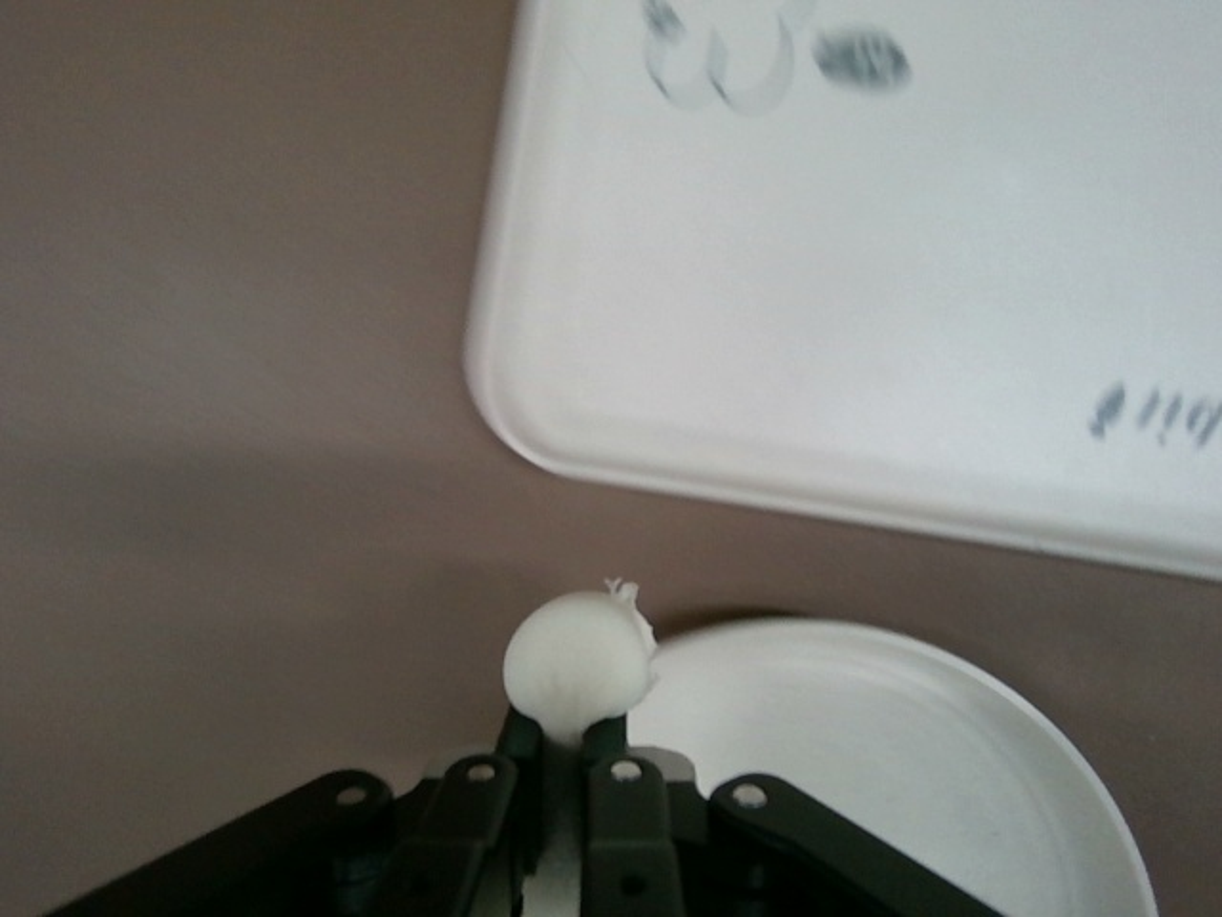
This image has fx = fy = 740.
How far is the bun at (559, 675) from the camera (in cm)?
13.8
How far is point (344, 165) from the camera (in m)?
0.236
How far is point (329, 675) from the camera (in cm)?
23.8
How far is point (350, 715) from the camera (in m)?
0.238
